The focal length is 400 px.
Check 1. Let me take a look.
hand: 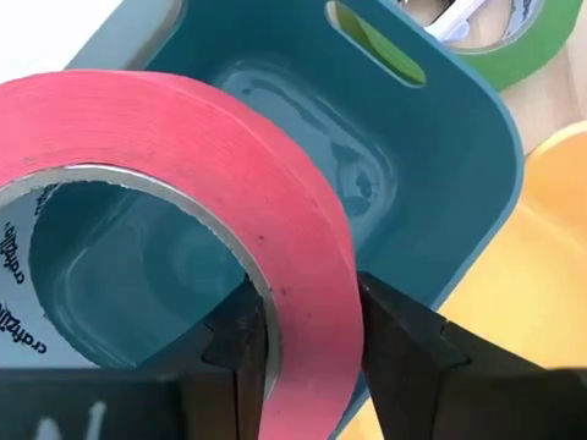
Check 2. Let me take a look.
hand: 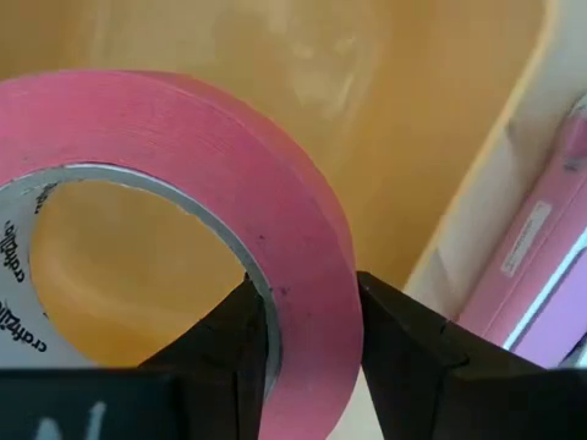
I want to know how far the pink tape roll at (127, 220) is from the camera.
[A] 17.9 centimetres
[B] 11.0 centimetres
[A]
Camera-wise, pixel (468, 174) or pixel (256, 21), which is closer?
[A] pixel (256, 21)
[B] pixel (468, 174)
[B]
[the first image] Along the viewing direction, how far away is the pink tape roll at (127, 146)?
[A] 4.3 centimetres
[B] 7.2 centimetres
[B]
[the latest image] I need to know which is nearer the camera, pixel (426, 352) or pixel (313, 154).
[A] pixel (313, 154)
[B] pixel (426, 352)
[B]
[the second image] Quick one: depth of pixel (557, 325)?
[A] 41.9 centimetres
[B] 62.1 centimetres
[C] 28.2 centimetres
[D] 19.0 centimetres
[D]
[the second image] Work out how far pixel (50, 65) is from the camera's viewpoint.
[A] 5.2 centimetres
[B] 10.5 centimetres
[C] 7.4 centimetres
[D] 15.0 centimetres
[D]
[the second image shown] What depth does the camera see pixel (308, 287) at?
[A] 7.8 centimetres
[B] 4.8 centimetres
[A]
